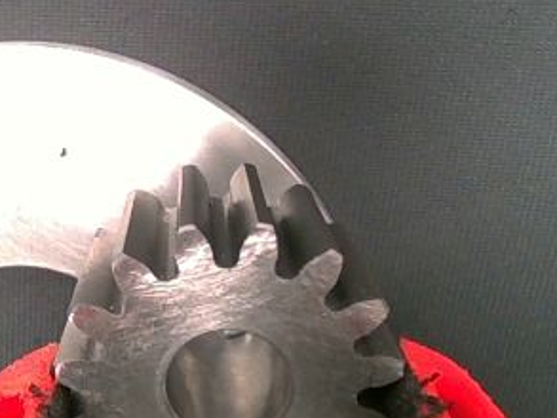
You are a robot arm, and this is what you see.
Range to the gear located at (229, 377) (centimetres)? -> 9.1 centimetres
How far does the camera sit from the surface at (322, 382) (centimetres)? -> 8.7 centimetres
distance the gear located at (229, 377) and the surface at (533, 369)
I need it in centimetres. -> 8.7 centimetres
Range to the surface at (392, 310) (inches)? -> 5.9 inches
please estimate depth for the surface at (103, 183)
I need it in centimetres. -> 13.1 centimetres
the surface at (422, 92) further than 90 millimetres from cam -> yes
